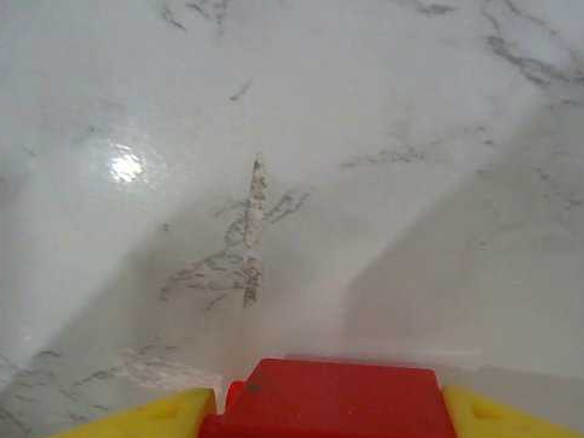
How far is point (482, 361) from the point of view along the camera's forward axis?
10.3 cm

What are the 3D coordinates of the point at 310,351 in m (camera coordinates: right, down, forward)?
(0.004, 0.031, 0.111)

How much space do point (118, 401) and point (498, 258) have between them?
0.099 metres

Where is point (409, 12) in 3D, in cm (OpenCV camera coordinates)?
(2.6, -4.5, 10.4)

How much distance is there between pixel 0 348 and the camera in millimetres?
126

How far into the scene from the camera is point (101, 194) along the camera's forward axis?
11.9 cm

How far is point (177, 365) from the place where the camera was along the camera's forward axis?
0.117m

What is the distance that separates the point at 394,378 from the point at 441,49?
0.071 m

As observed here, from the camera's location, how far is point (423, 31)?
0.340 feet

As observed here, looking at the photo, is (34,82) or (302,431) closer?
(302,431)

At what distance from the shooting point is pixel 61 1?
120 mm

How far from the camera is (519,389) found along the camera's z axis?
102mm

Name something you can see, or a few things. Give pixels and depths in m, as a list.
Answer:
- red lego [327, 424]: 0.076 m

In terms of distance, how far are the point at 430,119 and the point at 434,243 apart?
0.090 feet

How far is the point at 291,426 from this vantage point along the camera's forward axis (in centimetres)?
7.5

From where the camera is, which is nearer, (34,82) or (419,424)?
(419,424)

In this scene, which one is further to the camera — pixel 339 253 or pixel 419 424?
pixel 339 253

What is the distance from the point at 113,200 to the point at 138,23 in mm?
43
